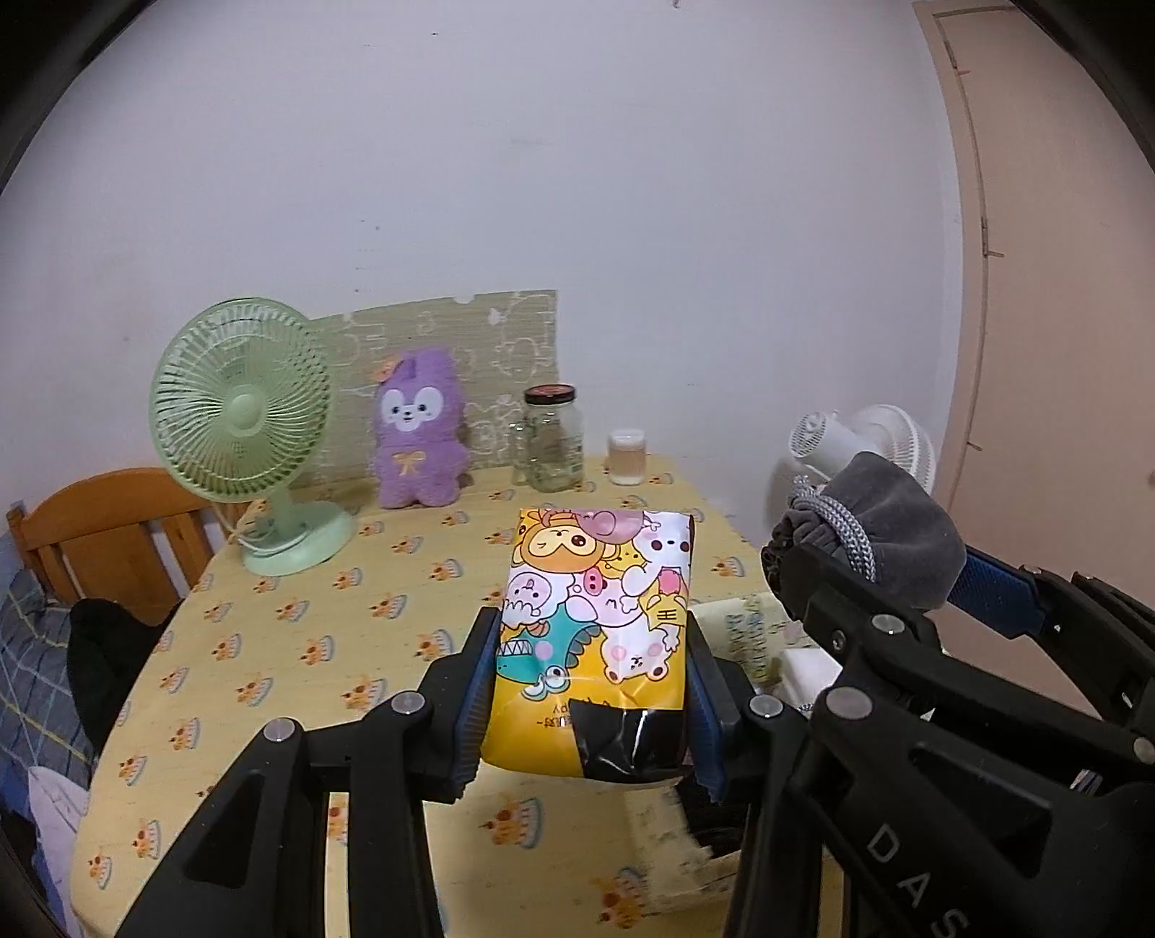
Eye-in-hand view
In a re-render with exponential distance fog, which would show weaker contrast, the green desk fan or the plush?
[A] the green desk fan
[B] the plush
[B] the plush
Someone mistakenly called the bigger of these two the smaller one. Which did they call smaller, the cartoon-print tissue pack or the plush?
[A] the plush
[B] the cartoon-print tissue pack
[A] the plush
Which sits closer to the frame's right border: the plush or the green desk fan?
[A] the plush
[B] the green desk fan
[A] the plush
Starting at the middle of the photo, does the path to the green desk fan head away from or towards the right border?
[A] away from
[B] towards
[A] away from
After setting the jaws for the plush and then reaching for the cartoon-print tissue pack, is the jaw gap too narrow or too wide?
[A] too wide
[B] too narrow
[A] too wide
With a gradient filter shading the lower part of the frame, which of the plush or the cartoon-print tissue pack receives heavier shading?
[A] the cartoon-print tissue pack
[B] the plush
[A] the cartoon-print tissue pack
